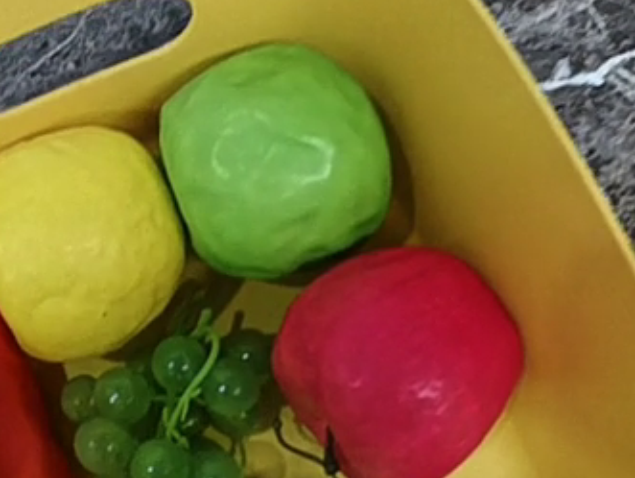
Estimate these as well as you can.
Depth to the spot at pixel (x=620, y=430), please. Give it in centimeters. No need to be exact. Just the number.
16
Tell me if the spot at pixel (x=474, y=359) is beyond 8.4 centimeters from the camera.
Yes.
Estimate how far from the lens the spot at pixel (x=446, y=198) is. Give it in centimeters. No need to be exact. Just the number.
21
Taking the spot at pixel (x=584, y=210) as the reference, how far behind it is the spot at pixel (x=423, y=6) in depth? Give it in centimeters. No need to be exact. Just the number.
3
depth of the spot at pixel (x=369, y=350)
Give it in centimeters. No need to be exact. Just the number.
17
